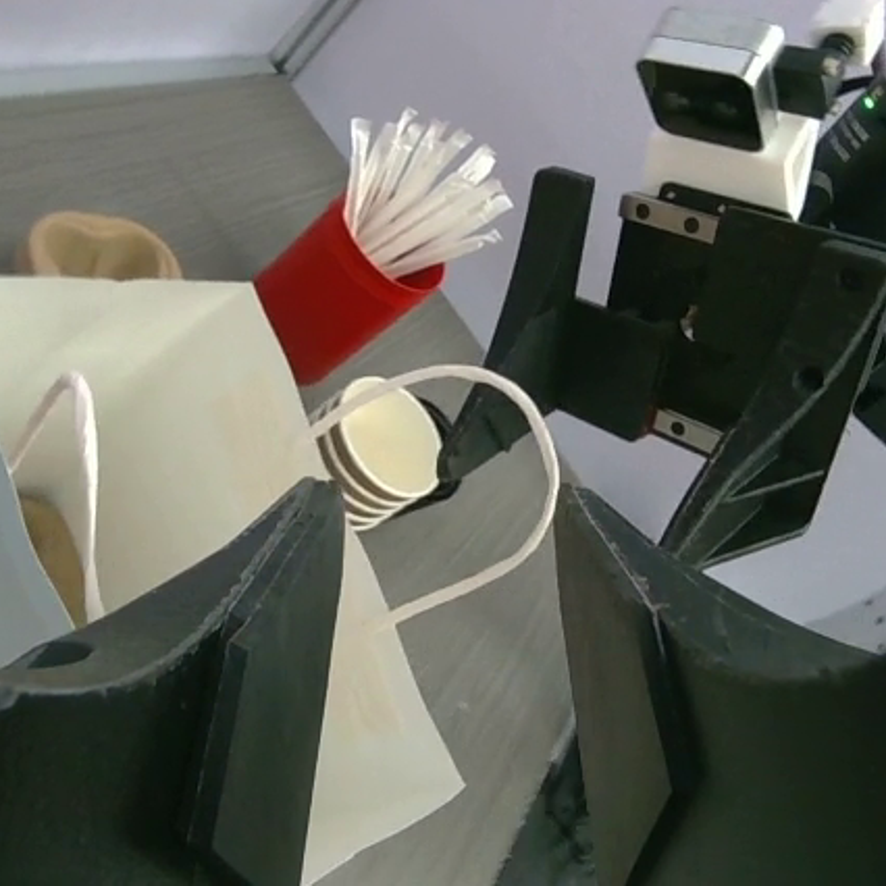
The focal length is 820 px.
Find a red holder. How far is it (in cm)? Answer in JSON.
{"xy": [329, 302], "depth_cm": 63.7}
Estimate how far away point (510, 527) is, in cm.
82.2
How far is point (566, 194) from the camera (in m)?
0.30
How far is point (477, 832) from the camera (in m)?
0.61
